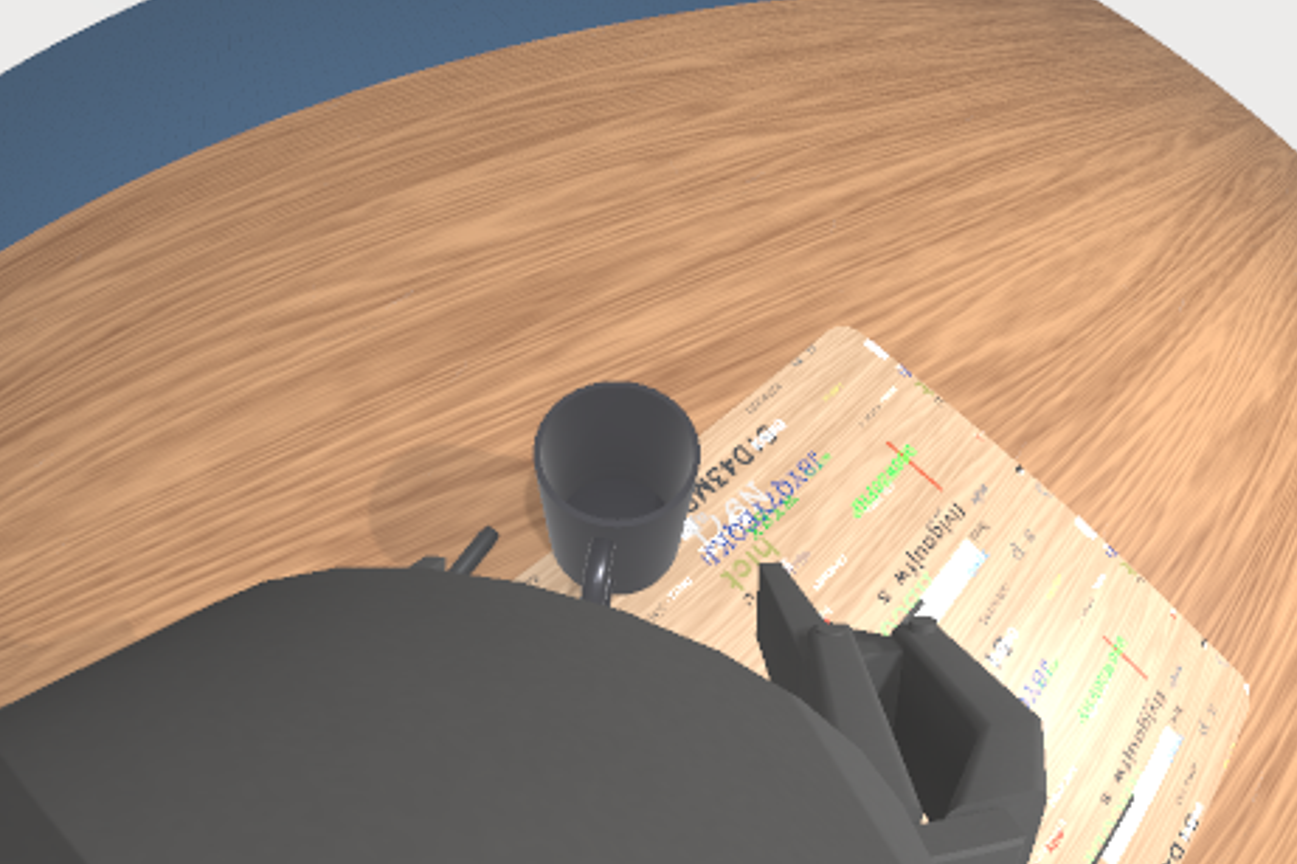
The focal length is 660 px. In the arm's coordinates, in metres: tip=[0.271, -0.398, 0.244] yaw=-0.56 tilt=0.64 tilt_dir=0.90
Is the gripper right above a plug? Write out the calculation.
Plug: at (476, 553)
Spot straight below the gripper: (605, 703)
Error right in the image: about -0.068 m
Error up in the image: about 0.072 m
Image right, in the arm's axes = (cos(yaw), sin(yaw)) = (cos(-0.56), sin(-0.56)) = (0.847, -0.531)
Image up, in the arm's axes = (-sin(yaw), cos(yaw)) = (0.531, 0.847)
Move = error right * image right + error up * image up = -0.068 * (0.847, -0.531) + 0.072 * (0.531, 0.847) = (-0.019, 0.097) m
New position = tip + move = (0.271, -0.398) + (-0.019, 0.097) = (0.252, -0.301) m
Distance to move = sqrt((-0.019)^2 + 0.097^2) = 0.099 m
Lined up (within 0.02 m)? 0.099 >= 0.02, so no
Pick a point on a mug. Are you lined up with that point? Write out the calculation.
Mug: at (614, 477)
Spot straight below the gripper: (605, 703)
Error right in the image: about 0.000 m
Error up in the image: about 0.121 m
Image right, in the arm's axes = (cos(yaw), sin(yaw)) = (cos(-0.56), sin(-0.56)) = (0.847, -0.531)
Image up, in the arm's axes = (-sin(yaw), cos(yaw)) = (0.531, 0.847)
Move = error right * image right + error up * image up = 0.000 * (0.847, -0.531) + 0.121 * (0.531, 0.847) = (0.064, 0.102) m
New position = tip + move = (0.271, -0.398) + (0.064, 0.102) = (0.335, -0.296) m
Distance to move = sqrt(0.064^2 + 0.102^2) = 0.120 m
Lined up (within 0.02 m)? 0.120 >= 0.02, so no
